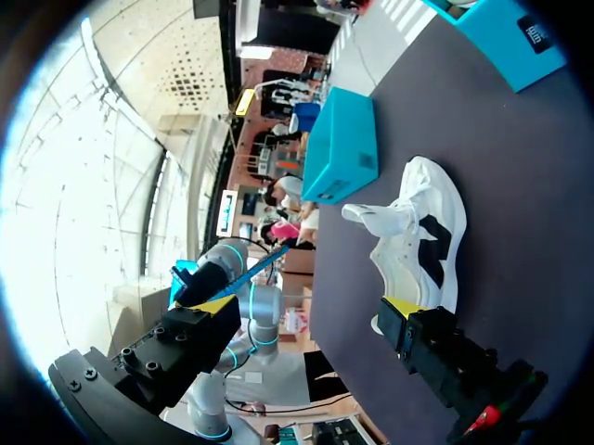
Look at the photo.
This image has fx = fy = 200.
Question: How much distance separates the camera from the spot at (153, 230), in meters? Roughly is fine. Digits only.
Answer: 4.6

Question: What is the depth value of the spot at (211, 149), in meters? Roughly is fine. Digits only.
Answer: 5.8

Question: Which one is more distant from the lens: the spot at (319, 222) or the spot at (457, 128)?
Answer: spot at (319, 222)

